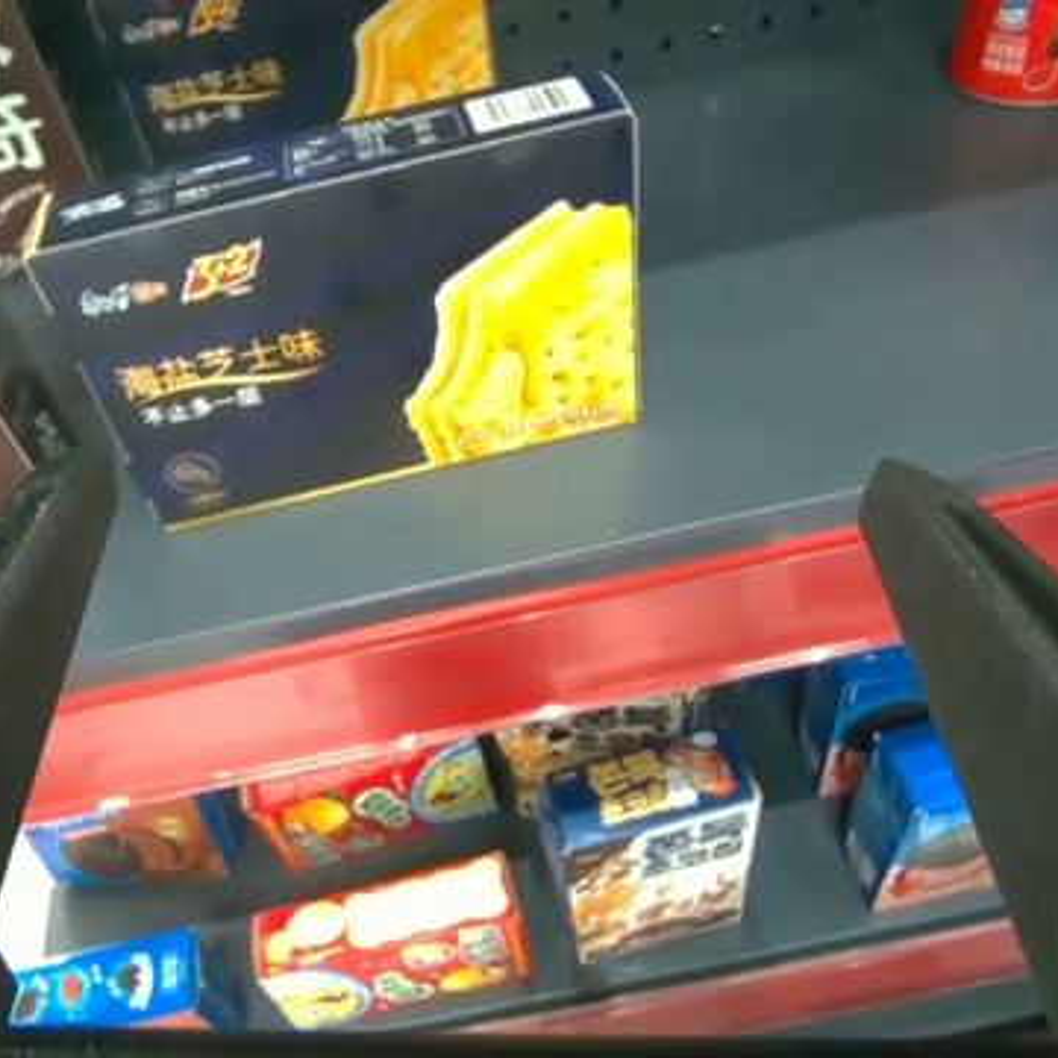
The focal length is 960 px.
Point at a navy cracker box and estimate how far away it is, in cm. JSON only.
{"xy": [336, 295], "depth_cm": 26.7}
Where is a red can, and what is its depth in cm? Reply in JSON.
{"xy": [1041, 48], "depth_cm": 38.2}
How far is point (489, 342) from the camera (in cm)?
28.3
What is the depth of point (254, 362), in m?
0.281
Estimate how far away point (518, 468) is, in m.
0.312
